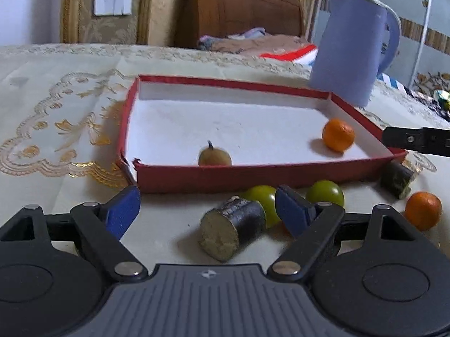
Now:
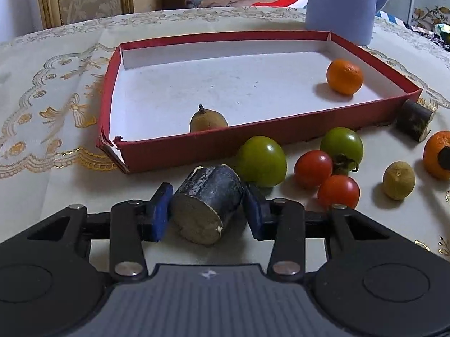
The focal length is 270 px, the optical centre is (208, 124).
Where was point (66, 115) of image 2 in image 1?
[82, 130]
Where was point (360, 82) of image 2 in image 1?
[351, 140]
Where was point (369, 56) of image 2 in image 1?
[363, 118]
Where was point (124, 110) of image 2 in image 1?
[137, 137]
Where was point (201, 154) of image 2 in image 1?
[205, 186]
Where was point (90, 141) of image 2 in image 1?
[104, 158]
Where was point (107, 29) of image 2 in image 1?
[124, 57]
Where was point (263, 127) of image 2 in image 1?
[262, 170]
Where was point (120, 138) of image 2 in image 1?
[138, 160]
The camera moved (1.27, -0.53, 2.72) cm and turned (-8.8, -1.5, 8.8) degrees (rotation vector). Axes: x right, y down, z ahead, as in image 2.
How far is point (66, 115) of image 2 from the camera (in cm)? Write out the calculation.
Match in image 1: (82, 130)
Lens distortion: too large to triangulate
Depth ≈ 24.0 cm
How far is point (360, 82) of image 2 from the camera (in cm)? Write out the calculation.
Match in image 1: (351, 140)
Lens distortion: too large to triangulate
Depth ≈ 26.5 cm
